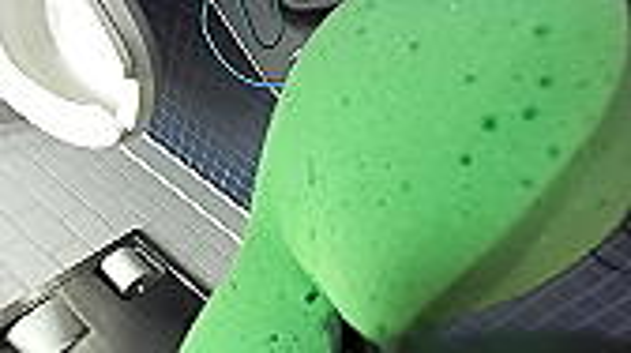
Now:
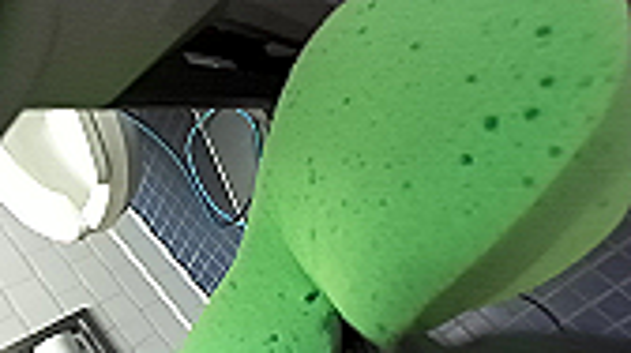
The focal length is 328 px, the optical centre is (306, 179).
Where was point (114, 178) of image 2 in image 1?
[139, 72]
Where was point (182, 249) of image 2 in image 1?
[213, 172]
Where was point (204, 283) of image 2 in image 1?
[240, 198]
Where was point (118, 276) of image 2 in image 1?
[160, 200]
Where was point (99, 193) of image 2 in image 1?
[129, 90]
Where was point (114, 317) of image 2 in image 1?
[165, 234]
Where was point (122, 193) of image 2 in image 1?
[150, 92]
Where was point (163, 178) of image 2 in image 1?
[182, 101]
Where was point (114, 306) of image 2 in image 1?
[162, 224]
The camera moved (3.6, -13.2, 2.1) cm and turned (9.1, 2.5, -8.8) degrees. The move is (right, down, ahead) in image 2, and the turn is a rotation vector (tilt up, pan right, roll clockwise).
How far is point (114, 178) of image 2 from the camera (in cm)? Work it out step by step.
In image 1: (139, 72)
Lens distortion: small
With the camera's turn undone = (139, 72) rotated by (-9.1, -2.5, 8.8) degrees = (143, 101)
Shift in y = 101 - 178 = -77 px
Pixels from centre = 101 - 179 = -78 px
Depth = (focal length * move down - pixels from centre * move ahead) / shift = (328 * (-13.2) - (-78) * 2.1) / (-77) = (-4329.6 - (-163.8)) / (-77) = -4165.8 / (-77) = 54.1 cm
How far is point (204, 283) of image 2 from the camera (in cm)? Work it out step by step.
In image 1: (240, 198)
Lens distortion: small
With the camera's turn undone = (240, 198) rotated by (-9.1, -2.5, 8.8) degrees = (217, 240)
Shift in y = 240 - 283 = -43 px
Pixels from centre = 240 - 179 = 61 px
Depth = (focal length * move down - pixels from centre * move ahead) / shift = (328 * (-13.2) - 61 * 2.1) / (-43) = (-4329.6 - 128.1) / (-43) = -4457.7 / (-43) = 103.7 cm
